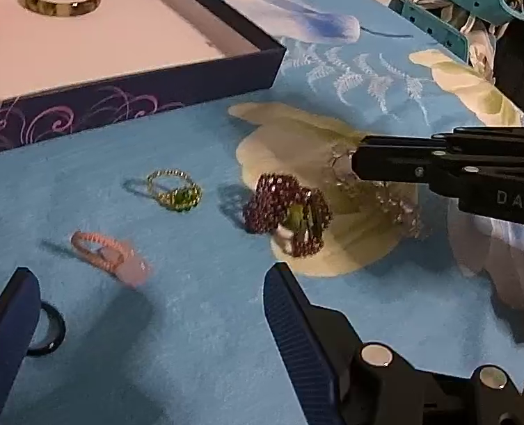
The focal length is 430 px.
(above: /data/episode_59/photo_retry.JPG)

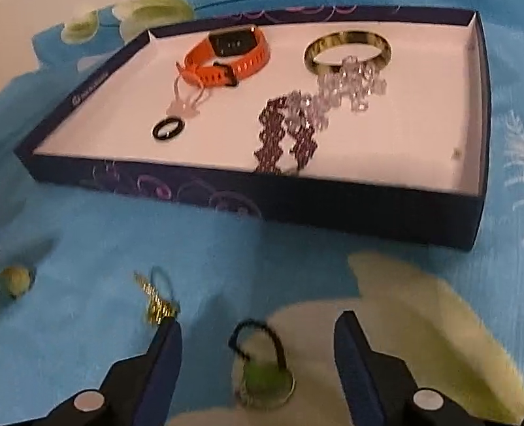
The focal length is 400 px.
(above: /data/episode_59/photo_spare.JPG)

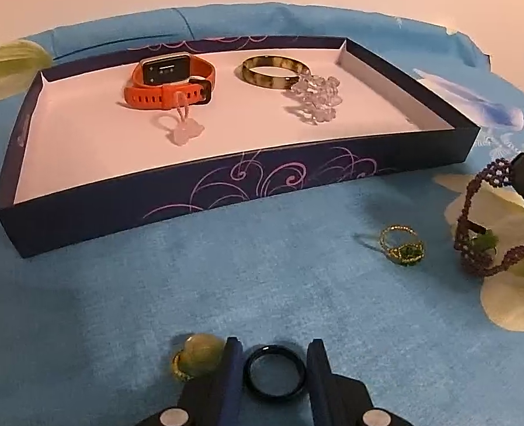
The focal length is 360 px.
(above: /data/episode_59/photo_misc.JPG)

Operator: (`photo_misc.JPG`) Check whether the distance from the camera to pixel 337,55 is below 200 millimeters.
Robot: no
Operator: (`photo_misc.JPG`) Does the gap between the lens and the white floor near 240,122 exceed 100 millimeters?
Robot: yes
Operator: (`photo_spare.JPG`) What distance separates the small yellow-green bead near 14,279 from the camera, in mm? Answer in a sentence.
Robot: Seen from the camera, the small yellow-green bead near 14,279 lies at a depth of 196 millimeters.
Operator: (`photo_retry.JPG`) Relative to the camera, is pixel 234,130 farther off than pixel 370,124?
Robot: no
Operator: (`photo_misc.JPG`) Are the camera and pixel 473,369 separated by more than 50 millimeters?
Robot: yes
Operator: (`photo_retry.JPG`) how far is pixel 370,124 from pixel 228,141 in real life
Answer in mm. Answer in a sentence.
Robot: The segment joining pixel 228,141 and pixel 370,124 has a length of 118 millimeters.
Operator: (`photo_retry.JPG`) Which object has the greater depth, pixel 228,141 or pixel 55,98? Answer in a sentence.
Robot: Checking pixel 228,141 against pixel 55,98, the farther from the camera turns out to be pixel 228,141.
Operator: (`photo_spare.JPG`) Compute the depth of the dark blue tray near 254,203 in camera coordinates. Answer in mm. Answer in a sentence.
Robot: In camera coordinates, the dark blue tray near 254,203 has a depth of 180 millimeters.
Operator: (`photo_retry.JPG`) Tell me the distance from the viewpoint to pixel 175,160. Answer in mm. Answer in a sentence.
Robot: The estimated depth of pixel 175,160 from the camera is 209 millimeters.
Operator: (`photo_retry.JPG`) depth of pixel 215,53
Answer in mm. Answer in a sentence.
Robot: Along the camera's viewing axis, pixel 215,53 is 292 millimeters out.
